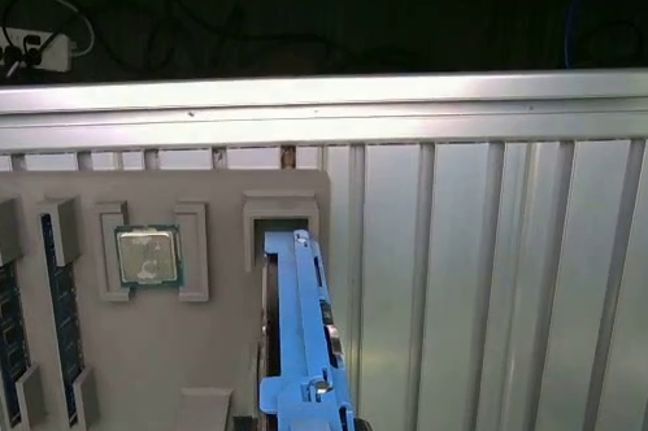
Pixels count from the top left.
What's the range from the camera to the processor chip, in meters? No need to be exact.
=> 0.30
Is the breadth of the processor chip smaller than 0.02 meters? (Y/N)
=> N
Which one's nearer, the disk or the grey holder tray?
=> disk
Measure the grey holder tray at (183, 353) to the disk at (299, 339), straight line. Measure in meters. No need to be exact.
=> 0.18
